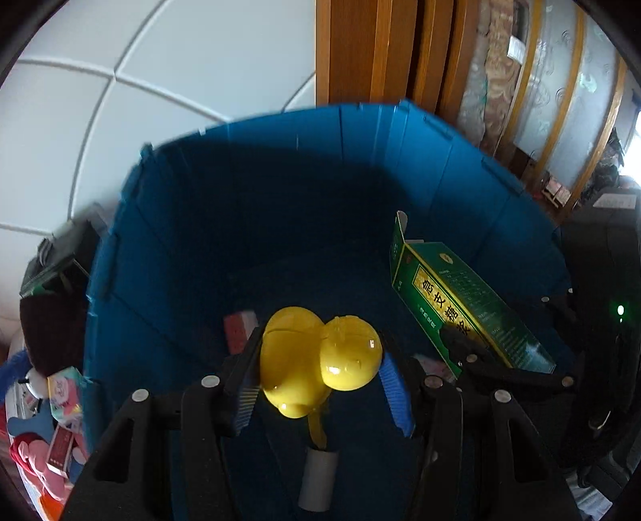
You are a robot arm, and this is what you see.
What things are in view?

A blue bin, a shiny yellow object, a green and yellow box, a black gripper, white tiles and a pile of colourful items on the left.

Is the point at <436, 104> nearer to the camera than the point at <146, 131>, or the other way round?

The point at <146, 131>

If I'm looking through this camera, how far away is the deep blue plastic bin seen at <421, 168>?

About 314mm

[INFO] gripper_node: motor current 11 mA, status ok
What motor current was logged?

The logged motor current was 11 mA.

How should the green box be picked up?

Grip its sides gently, without crushing it.

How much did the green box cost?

I can't tell its price from the photo.

